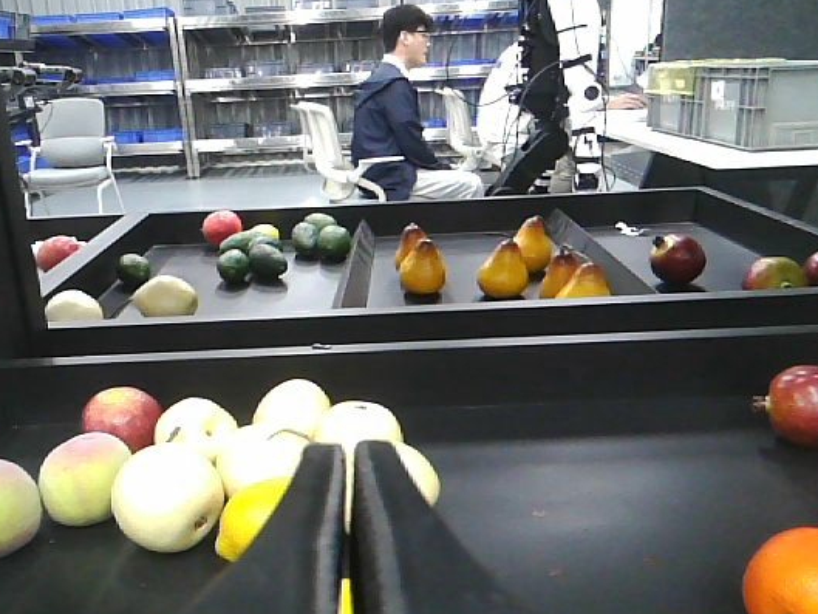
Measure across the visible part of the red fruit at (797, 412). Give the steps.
Actual span ≈ 7.1 cm
Edge pixels: (797, 365), (797, 443)
Apparent span = 443 - 365 = 78 px
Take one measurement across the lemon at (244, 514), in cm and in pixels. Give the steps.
Actual span ≈ 6.5 cm
Edge pixels: (218, 552), (270, 479)
Apparent span = sqrt((270 - 218)^2 + (552 - 479)^2) = 90 px
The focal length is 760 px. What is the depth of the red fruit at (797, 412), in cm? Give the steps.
Depth = focal length * actual span / apparent span = 760 * 7.1 / 78 = 69.2 cm
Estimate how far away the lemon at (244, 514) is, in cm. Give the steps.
Depth = focal length * actual span / apparent span = 760 * 6.5 / 90 = 54.9 cm
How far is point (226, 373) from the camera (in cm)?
82.8
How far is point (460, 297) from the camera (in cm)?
119.7
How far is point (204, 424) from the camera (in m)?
0.694
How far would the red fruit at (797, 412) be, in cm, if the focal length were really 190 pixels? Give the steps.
Depth = focal length * actual span / apparent span = 190 * 7.1 / 78 = 17.3 cm
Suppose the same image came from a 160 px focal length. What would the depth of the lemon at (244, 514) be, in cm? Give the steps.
Depth = focal length * actual span / apparent span = 160 * 6.5 / 90 = 11.6 cm
